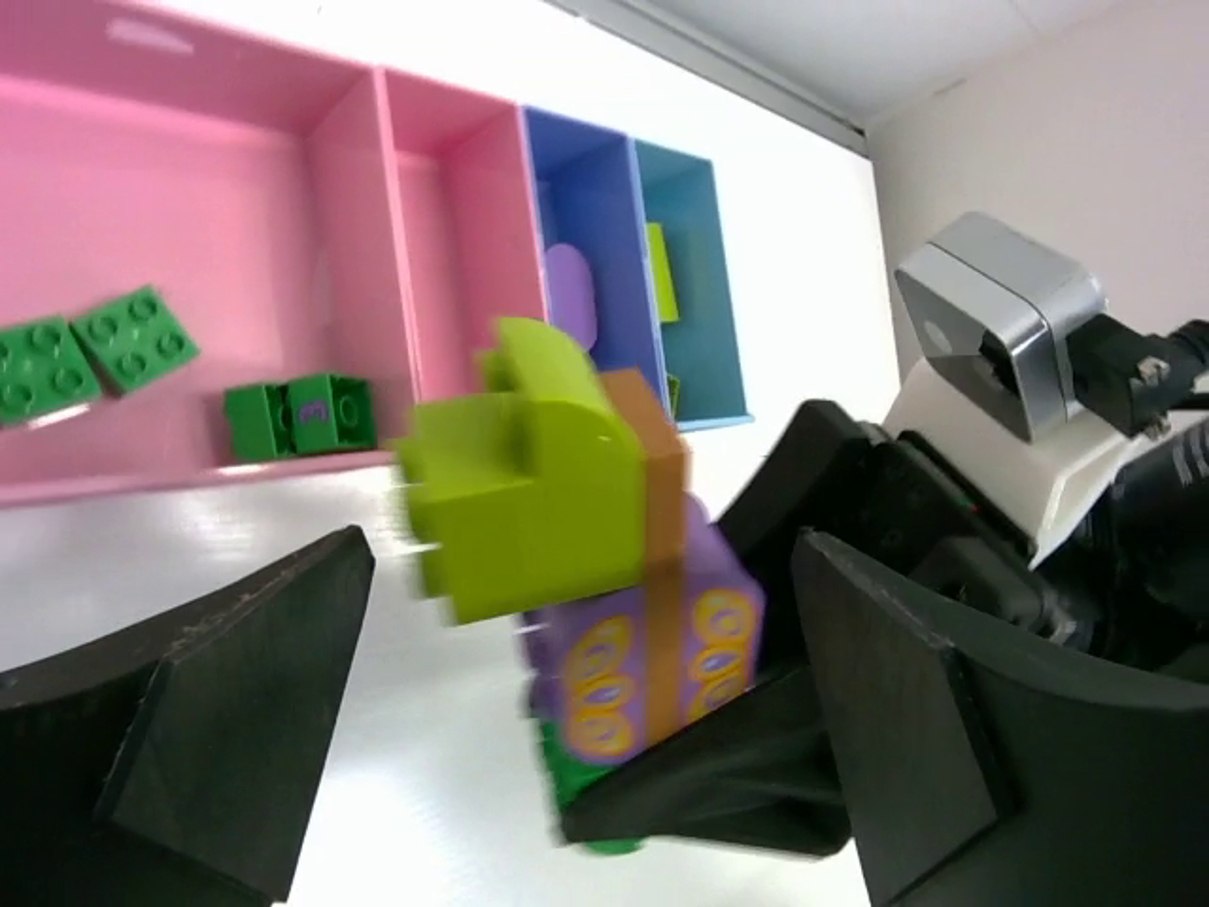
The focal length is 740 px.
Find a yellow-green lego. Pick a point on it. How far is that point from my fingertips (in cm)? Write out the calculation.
Where the fingertips would meet: pixel (577, 546), depth ≈ 14.9 cm
Yellow-green lego: pixel (526, 471), depth ≈ 12.9 cm
Ahead = object depth − fingertip depth = 12.9 − 14.9 = -2.0 cm
Right of the fingertips ≈ -0.8 cm
Down from the fingertips ≈ -1.6 cm
Distance = √(ahead² + right² + down²) = √((-2.0)² + (-0.8)² + (-1.6)²) = 2.7 cm
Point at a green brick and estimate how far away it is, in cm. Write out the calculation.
Location: (48, 376)
Edges: (26, 324), (52, 411)
Size in the image = √((52 − 26)² + (411 − 324)²) = 91 px
Physical size ≈ 3.2 cm
Depth = focal length × physical size / size in the image = 740 × 3.2 / 91 = 26.0 cm
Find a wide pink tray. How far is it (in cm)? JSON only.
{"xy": [325, 212], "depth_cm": 34.8}
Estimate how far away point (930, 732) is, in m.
0.087
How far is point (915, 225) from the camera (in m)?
0.798
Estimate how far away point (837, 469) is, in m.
0.207
